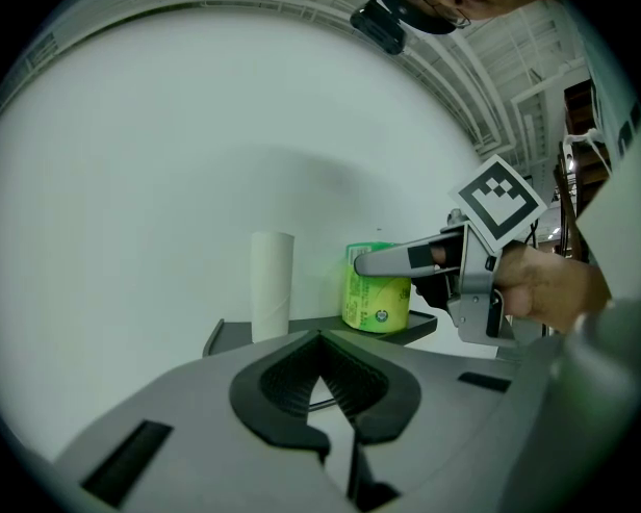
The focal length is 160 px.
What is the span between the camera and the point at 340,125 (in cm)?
28.0

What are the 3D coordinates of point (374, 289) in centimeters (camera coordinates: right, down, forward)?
(6.0, 3.7, 16.7)

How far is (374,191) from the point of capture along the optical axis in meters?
0.28

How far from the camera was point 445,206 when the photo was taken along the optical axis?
401 mm

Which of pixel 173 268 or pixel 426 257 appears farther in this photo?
pixel 173 268

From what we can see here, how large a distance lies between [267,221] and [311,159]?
0.440 feet

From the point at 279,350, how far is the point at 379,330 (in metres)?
0.12

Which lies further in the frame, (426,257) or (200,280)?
(200,280)

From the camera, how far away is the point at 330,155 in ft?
0.84

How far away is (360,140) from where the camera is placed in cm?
29.3

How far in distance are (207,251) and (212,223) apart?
37mm

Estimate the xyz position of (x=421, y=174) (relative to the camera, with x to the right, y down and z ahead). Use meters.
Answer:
(0.288, -0.235, 0.372)

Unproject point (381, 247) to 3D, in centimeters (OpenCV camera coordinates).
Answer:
(6.8, -1.1, 16.9)

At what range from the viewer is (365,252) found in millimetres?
176

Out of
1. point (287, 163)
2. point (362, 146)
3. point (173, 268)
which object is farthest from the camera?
point (362, 146)

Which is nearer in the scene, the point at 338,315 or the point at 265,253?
the point at 265,253

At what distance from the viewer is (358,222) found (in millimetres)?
261

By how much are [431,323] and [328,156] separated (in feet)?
1.03

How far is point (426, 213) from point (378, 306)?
321mm

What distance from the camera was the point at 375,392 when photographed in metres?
0.06

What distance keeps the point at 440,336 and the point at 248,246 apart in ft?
1.62

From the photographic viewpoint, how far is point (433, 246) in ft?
0.40

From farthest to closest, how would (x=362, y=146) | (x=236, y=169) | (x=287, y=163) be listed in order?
(x=362, y=146), (x=287, y=163), (x=236, y=169)
